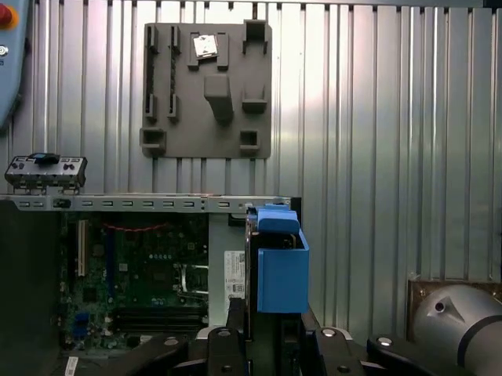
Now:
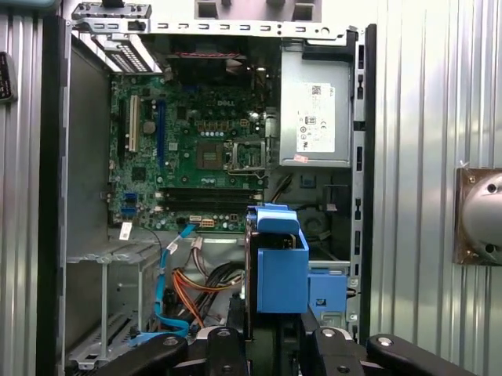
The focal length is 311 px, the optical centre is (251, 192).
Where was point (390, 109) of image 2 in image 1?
[341, 222]
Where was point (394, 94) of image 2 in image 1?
[345, 207]
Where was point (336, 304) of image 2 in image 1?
out of view
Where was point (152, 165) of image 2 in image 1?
[103, 286]
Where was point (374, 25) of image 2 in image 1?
[298, 198]
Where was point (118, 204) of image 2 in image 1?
[69, 325]
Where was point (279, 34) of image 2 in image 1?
[203, 209]
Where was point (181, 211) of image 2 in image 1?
[132, 331]
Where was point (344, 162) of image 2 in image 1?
hidden
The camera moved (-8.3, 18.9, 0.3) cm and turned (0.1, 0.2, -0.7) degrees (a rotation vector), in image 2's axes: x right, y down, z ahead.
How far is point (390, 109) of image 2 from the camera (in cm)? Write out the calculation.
Same point in image 1: (341, 222)
Lens distortion: small
Corrected for the turn = (341, 222) rotated by (-0.1, -0.2, 0.7) degrees = (339, 224)
Shift in y = 224 − 109 = 115 px
Pixels from centre = 224 − 192 = 32 px
Depth = (focal length × move down − pixels from centre × move ahead) / shift = (311 × 18.9 − 32 × 0.3) / 115 = (5877.9 − 9.6) / 115 = 5868.3 / 115 = 51.0 cm
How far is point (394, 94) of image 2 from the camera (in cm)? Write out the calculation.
Same point in image 1: (345, 207)
Lens distortion: small
Corrected for the turn = (345, 207) rotated by (-0.1, -0.2, 0.7) degrees = (344, 209)
Shift in y = 209 − 94 = 115 px
Pixels from centre = 209 − 192 = 17 px
Depth = (focal length × move down − pixels from centre × move ahead) / shift = (311 × 18.9 − 17 × 0.3) / 115 = (5877.9 − 5.1) / 115 = 5872.8 / 115 = 51.1 cm
